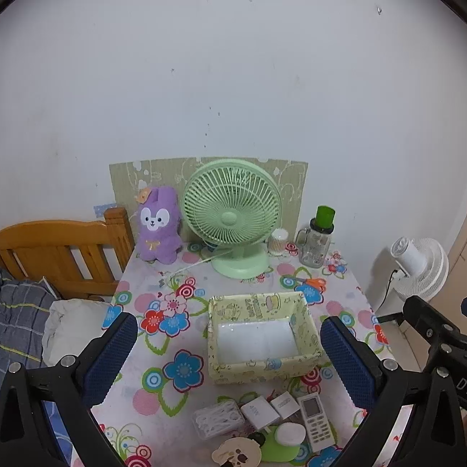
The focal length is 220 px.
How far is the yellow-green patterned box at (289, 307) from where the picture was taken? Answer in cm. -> 45.5 cm
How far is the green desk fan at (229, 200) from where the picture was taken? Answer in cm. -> 41.9 cm
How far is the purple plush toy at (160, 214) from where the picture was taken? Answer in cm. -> 59.2 cm
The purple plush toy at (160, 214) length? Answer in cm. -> 21.5 cm
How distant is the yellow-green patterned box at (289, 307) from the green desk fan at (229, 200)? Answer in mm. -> 258 mm
